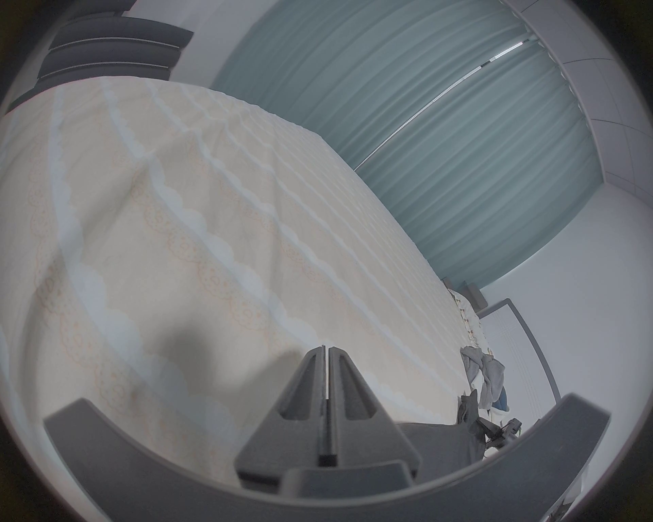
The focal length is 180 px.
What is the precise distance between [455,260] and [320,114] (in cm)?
162.0

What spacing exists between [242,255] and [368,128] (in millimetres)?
1347

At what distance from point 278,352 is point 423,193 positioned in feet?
4.620

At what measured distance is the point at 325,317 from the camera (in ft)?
0.490

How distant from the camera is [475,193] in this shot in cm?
102.4

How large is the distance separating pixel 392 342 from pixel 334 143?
1.349 metres

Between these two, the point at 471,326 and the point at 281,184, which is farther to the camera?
the point at 471,326

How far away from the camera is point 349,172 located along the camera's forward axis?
759 mm

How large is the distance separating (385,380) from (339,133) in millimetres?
1407

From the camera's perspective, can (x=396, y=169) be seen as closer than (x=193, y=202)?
No

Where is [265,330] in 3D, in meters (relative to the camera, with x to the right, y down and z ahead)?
(-0.038, 0.044, 0.104)

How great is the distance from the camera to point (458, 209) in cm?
112.9

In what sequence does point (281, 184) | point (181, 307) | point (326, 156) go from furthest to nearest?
point (326, 156)
point (281, 184)
point (181, 307)

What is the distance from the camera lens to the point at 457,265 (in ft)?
4.495

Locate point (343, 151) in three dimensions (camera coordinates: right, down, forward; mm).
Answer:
(134, -801, 1158)

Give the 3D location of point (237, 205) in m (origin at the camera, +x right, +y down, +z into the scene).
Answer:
(-0.079, -0.050, 0.145)

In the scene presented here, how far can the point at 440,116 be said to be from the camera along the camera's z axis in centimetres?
84.9

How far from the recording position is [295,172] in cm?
28.7

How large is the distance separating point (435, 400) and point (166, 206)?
0.398m

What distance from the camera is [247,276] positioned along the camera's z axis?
11.7cm

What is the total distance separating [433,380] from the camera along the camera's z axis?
0.231 m

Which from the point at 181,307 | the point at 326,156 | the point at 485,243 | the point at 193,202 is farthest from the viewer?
the point at 485,243
